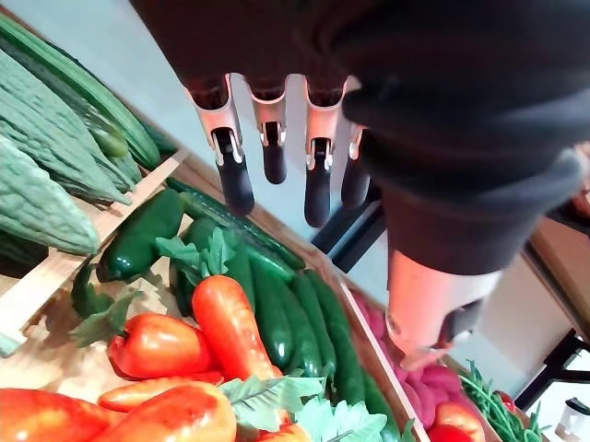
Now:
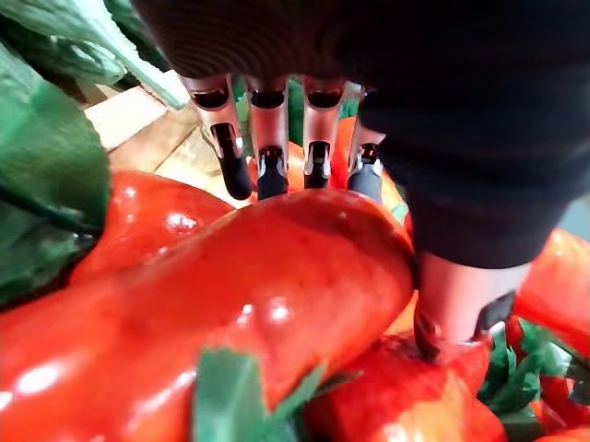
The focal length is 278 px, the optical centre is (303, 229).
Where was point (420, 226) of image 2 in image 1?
on the gripper
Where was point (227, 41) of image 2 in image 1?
on the gripper
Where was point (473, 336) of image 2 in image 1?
on the gripper
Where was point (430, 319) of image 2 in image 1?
on the gripper
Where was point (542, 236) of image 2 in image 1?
on the gripper
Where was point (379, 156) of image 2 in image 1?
on the gripper
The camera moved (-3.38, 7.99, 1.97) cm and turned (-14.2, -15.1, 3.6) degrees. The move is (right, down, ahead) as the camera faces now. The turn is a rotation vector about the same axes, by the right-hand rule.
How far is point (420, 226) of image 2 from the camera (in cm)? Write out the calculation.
Same point in image 1: it moves with the camera, so can't triangulate
Depth by eye ≈ 6.9 cm
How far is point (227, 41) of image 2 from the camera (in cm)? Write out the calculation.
Same point in image 1: it moves with the camera, so can't triangulate
Depth by eye ≈ 6.3 cm
